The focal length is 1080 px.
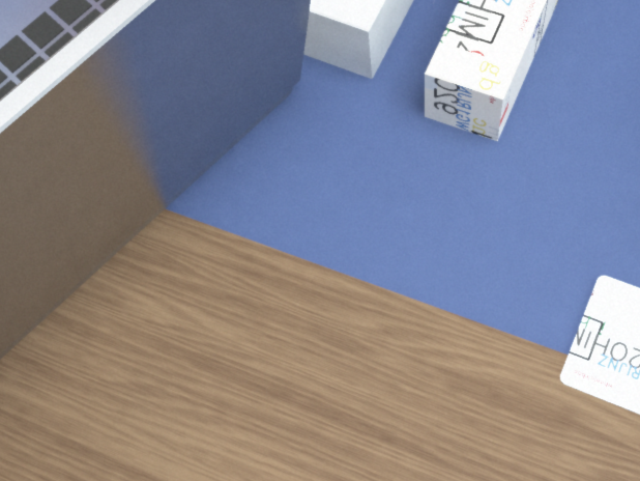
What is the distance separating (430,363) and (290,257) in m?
0.08

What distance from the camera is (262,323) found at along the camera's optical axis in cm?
48.9

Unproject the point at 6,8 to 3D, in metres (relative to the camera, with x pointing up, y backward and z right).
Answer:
(0.121, -0.557, -0.163)

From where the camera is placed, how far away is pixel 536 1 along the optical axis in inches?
19.59

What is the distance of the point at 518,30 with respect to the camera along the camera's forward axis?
492 millimetres

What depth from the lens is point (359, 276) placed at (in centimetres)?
49.6

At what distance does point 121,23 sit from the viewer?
1.066 feet

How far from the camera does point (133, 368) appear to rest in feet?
1.59

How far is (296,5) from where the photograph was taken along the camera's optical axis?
43.8cm

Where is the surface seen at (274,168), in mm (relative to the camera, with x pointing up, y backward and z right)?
(35, -521, -22)

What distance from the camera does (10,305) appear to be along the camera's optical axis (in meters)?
0.45

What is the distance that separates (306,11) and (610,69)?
165 mm

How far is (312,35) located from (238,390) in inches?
6.92

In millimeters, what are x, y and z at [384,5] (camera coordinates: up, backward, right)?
(110, -506, 30)

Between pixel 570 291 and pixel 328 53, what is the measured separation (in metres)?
0.17

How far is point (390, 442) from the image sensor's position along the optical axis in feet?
1.52
